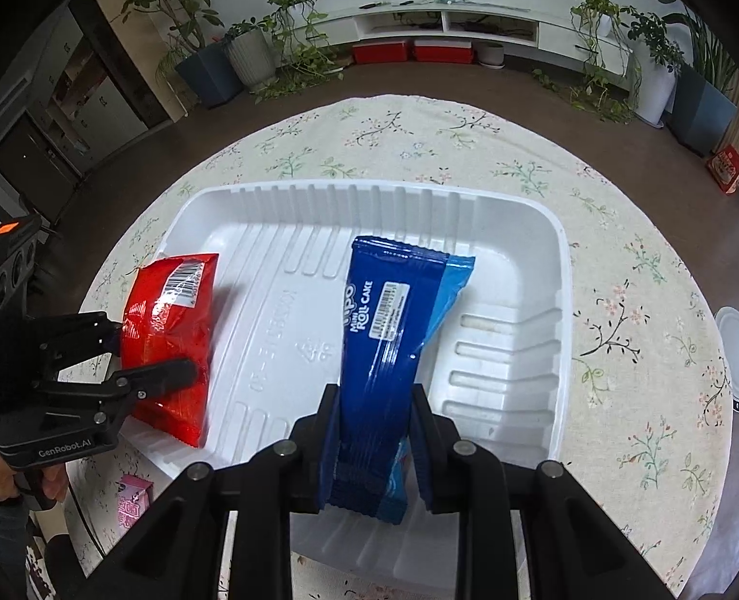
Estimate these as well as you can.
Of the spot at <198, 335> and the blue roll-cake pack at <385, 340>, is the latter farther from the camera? No
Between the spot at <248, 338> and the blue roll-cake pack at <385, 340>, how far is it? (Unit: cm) 9.6 cm
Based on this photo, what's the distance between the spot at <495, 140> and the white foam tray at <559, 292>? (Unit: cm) 15.7 cm
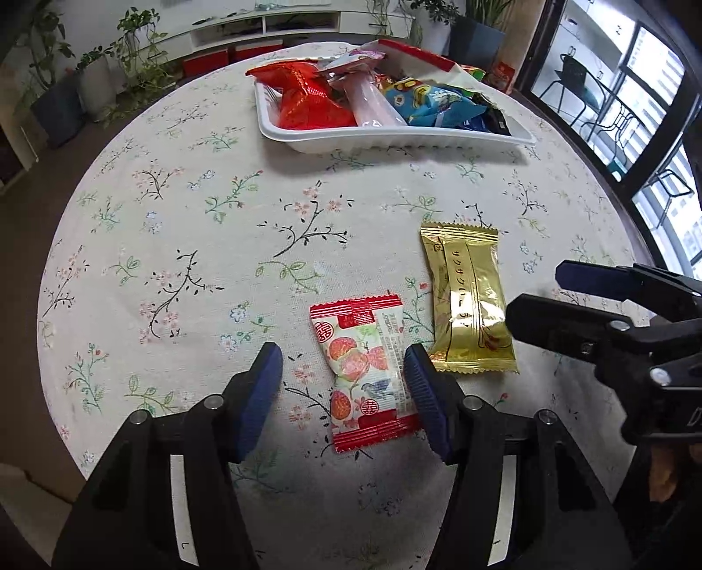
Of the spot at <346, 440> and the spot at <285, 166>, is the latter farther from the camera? Yes
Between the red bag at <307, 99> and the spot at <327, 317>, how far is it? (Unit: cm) 16.5 cm
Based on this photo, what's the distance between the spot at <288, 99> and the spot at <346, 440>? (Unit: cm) 23.6 cm
